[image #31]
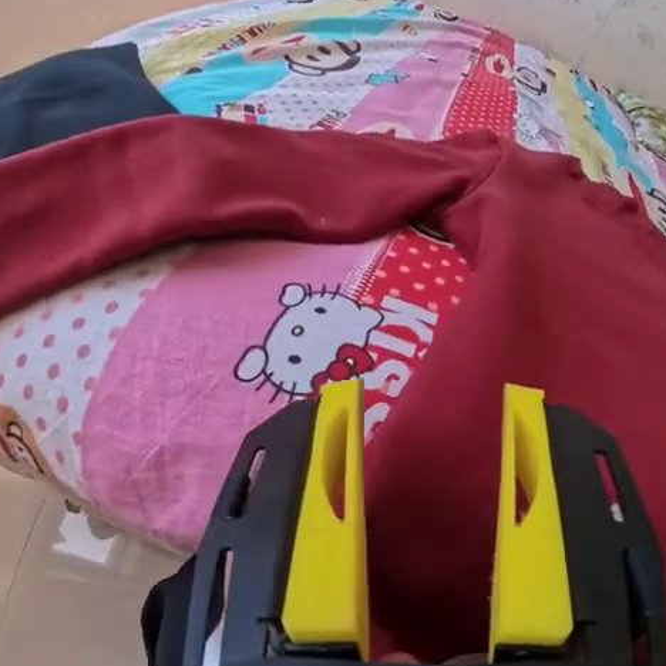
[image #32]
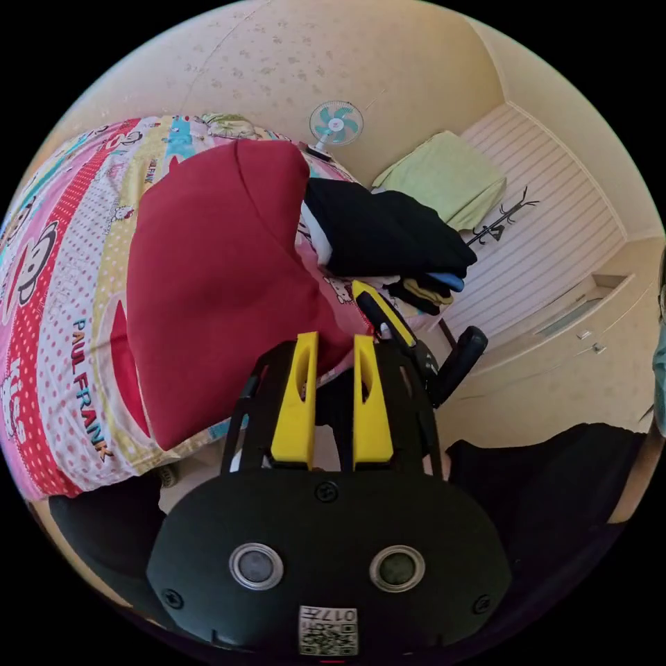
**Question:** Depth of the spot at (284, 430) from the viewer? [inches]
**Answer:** 2.7 in

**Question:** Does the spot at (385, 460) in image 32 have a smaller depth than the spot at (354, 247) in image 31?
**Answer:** yes

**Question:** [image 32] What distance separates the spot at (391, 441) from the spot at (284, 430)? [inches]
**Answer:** 1.6 in

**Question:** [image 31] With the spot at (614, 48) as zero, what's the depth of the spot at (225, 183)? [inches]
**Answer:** -31.1 in

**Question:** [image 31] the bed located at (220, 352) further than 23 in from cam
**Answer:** no

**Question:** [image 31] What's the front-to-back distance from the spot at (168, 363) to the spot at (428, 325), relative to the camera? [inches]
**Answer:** 1.6 in

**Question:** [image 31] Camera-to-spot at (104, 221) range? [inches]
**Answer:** 10.7 in

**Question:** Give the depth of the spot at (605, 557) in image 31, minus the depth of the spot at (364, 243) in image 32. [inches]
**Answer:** -13.8 in

